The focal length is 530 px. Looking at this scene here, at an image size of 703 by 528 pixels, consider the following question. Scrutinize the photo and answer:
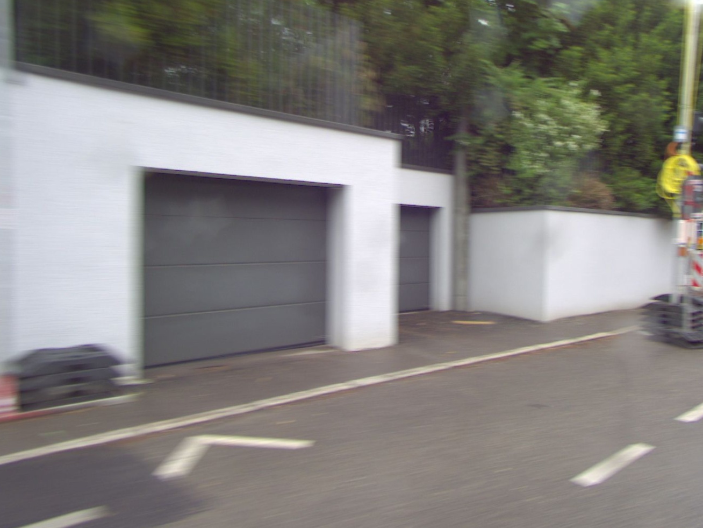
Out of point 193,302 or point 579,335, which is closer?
point 193,302

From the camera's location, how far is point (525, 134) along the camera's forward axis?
32.2 ft

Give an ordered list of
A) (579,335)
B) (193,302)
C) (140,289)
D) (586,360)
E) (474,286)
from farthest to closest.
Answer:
(474,286), (579,335), (586,360), (193,302), (140,289)

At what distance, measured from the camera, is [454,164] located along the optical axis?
10.8 m

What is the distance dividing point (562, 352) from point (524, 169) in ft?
13.2

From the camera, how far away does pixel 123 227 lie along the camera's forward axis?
526 cm

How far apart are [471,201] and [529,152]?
2102 mm

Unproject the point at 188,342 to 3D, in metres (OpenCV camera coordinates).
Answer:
(-1.83, 0.85, 6.13)

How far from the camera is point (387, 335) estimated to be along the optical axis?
7416mm

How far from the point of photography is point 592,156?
11.1m

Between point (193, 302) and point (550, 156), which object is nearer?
point (193, 302)

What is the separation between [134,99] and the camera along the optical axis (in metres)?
5.25

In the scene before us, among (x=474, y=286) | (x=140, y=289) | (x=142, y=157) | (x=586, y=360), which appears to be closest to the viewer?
(x=142, y=157)

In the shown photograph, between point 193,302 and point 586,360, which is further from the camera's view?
point 586,360

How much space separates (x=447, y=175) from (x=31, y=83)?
308 inches

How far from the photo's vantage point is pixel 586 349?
7373 millimetres

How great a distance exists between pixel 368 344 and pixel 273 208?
2.17 m

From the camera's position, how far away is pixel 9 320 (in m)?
4.73

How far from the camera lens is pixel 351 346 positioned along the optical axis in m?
7.11

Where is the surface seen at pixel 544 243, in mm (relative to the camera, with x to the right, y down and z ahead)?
(3606, -369, 9680)

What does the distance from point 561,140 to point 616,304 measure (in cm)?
402

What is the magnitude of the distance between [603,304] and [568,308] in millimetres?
1424

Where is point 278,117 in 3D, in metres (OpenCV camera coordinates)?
(-0.85, -1.65, 6.26)
